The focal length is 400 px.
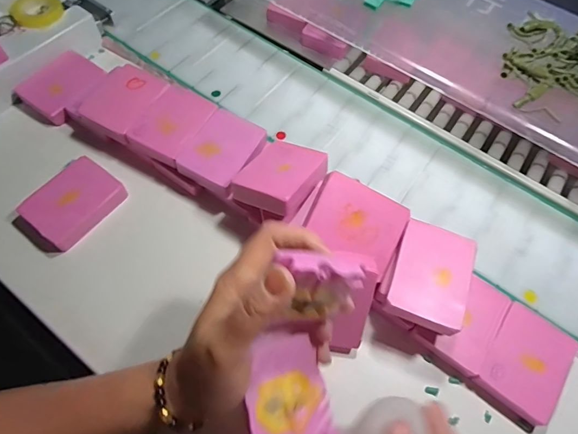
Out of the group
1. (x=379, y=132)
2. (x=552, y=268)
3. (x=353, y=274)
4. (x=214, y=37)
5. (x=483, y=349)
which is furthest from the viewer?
(x=214, y=37)

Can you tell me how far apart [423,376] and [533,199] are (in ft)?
0.717

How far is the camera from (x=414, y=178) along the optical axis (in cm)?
41.6

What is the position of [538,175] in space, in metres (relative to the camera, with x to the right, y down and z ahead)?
(0.278, -0.047, 0.440)

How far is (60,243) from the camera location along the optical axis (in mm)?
363

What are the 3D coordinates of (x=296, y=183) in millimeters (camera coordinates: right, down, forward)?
(7, -30, 341)

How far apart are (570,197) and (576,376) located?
0.183m

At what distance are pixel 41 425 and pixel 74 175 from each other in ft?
0.720

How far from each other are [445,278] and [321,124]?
21.5 cm

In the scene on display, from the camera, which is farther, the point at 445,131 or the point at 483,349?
the point at 445,131

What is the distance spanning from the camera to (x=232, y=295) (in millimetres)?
235

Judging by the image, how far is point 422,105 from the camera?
1.557 ft

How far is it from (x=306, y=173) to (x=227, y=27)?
0.901ft

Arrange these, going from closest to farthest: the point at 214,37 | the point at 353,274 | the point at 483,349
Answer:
the point at 353,274 → the point at 483,349 → the point at 214,37

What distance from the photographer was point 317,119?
1.467 feet

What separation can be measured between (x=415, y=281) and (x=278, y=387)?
0.130m

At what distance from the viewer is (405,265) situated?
12.55 inches

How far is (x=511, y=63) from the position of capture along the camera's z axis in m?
0.348

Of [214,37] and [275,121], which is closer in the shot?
[275,121]

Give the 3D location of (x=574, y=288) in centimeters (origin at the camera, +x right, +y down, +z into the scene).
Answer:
(26.4, 6.5, 37.2)

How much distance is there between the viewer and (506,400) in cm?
32.2

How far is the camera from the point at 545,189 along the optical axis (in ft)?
1.406

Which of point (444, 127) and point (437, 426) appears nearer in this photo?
point (437, 426)
